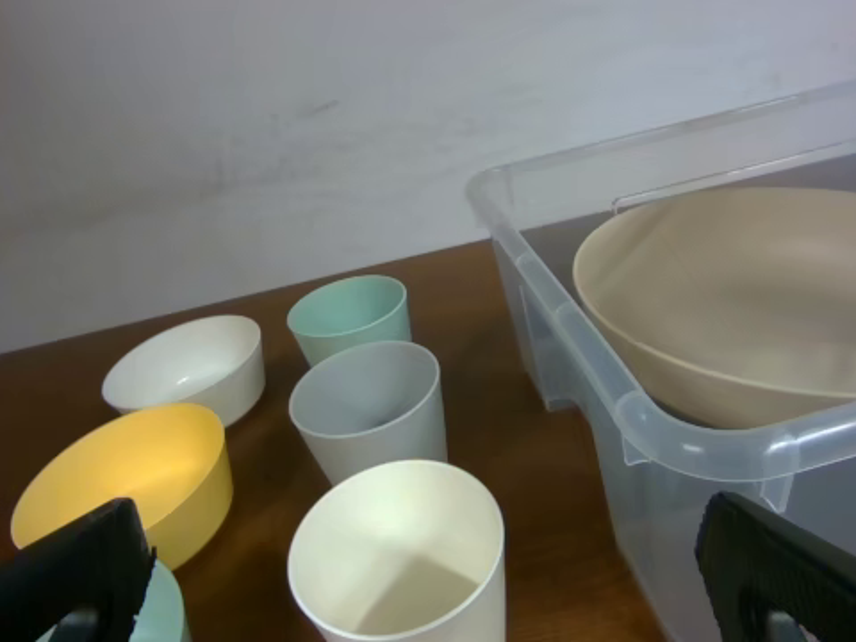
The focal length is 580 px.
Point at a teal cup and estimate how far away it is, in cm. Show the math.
Pixel: (350, 312)
Opposite edges: (293, 332), (405, 301)
Apparent size = √((405 − 293)² + (332 − 301)²) = 116 px
Actual size ≈ 7.5 cm
Depth = focal length × actual size ÷ apparent size = 580 × 7.5 ÷ 116 = 37.5 cm
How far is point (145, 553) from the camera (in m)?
0.095
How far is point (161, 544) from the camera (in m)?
0.301
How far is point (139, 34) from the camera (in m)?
0.509
